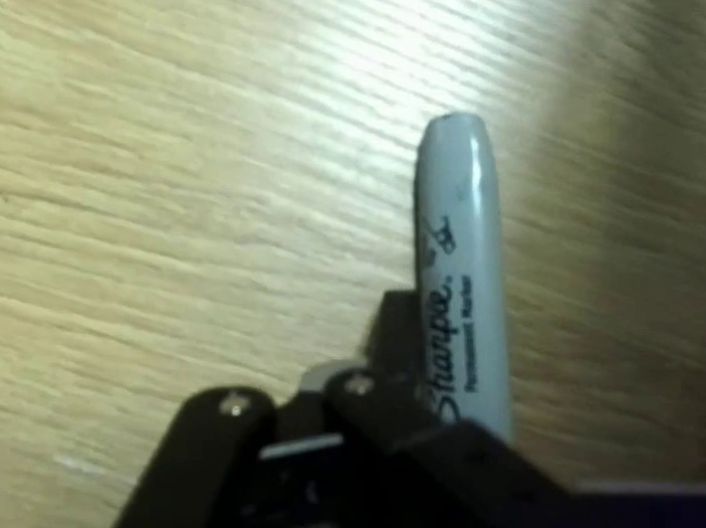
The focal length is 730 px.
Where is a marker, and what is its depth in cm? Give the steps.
Location: (457, 186)
Edge pixels: (419, 280), (502, 276)
Apparent span = sqrt((502 - 419)^2 + (280 - 276)^2) = 83 px
Actual span ≈ 1.9 cm
Depth = focal length * actual span / apparent span = 730 * 1.9 / 83 = 16.7 cm
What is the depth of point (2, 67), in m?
0.170
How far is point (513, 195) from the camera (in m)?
0.184
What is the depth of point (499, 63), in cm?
18.5
